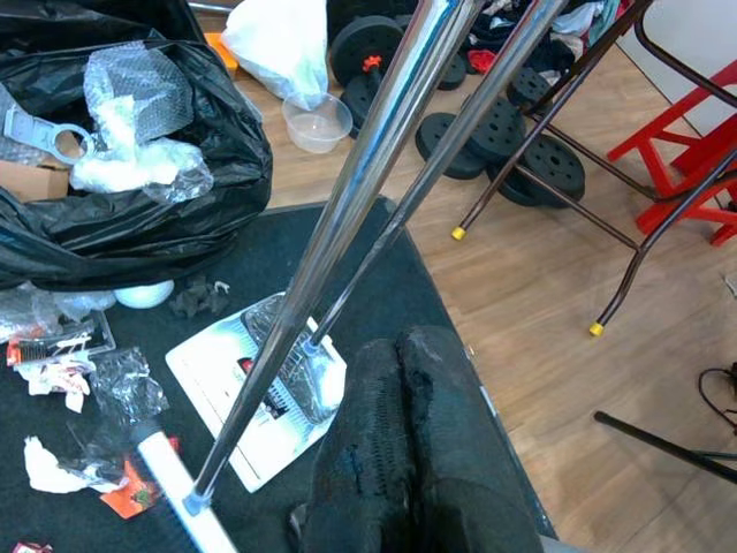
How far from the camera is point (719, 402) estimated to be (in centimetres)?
110.6

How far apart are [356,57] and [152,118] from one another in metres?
0.555

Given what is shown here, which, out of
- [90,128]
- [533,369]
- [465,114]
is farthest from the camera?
[533,369]

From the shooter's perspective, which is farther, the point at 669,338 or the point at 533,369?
the point at 669,338

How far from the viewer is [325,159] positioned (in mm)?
1056

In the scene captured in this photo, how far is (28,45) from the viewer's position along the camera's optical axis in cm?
66.2

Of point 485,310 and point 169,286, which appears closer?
point 169,286

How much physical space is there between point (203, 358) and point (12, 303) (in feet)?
0.935

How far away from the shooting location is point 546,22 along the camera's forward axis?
0.318 m

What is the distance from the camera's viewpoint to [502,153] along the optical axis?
1177mm

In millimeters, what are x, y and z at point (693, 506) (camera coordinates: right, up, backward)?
(648, -476, -951)

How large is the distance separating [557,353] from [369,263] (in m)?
0.629

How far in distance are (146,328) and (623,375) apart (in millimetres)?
987

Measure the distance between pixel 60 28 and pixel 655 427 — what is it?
1.312m

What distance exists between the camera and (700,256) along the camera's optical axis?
1.346 meters

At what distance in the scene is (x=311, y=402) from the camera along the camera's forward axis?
0.720m

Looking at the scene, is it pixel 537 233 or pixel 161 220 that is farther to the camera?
pixel 537 233

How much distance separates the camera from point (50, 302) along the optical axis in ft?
2.289

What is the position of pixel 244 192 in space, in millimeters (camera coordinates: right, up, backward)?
(-208, 128, -734)

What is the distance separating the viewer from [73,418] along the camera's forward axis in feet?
2.145

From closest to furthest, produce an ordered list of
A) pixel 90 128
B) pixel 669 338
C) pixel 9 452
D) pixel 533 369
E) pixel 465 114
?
pixel 465 114 → pixel 9 452 → pixel 90 128 → pixel 533 369 → pixel 669 338

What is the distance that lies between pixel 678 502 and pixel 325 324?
0.833 m

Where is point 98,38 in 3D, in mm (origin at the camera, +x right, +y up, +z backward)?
(-424, 358, -705)
